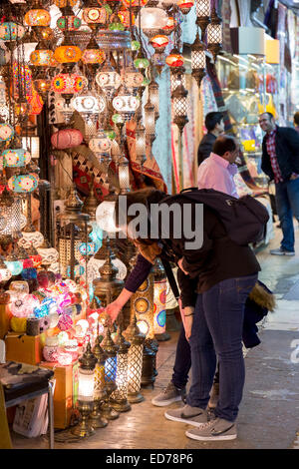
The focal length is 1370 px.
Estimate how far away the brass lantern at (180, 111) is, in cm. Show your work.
Edge pixels: (180, 83), (181, 133)
Physical size ≈ 39.3 cm
Size in pixels = √((181 - 180)² + (133 - 83)²) = 50 px
Depth = focal length · physical size / size in pixels = 1370 · 39.3 / 50 = 1076.8 cm
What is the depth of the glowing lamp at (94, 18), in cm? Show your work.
Edge pixels: (83, 17), (106, 17)
Physical size ≈ 14.9 cm
Size in pixels = 106 - 83 = 23 px
Depth = focal length · physical size / size in pixels = 1370 · 14.9 / 23 = 887.5 cm
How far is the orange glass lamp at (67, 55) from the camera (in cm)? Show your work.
Edge pixels: (75, 44), (57, 65)
Physical size ≈ 16.6 cm
Size in pixels = √((75 - 57)² + (65 - 44)²) = 28 px
Depth = focal length · physical size / size in pixels = 1370 · 16.6 / 28 = 812.2 cm
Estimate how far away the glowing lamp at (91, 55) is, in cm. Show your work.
Edge pixels: (81, 57), (105, 57)
Physical size ≈ 14.9 cm
Size in pixels = 105 - 81 = 24 px
Depth = focal length · physical size / size in pixels = 1370 · 14.9 / 24 = 850.5 cm
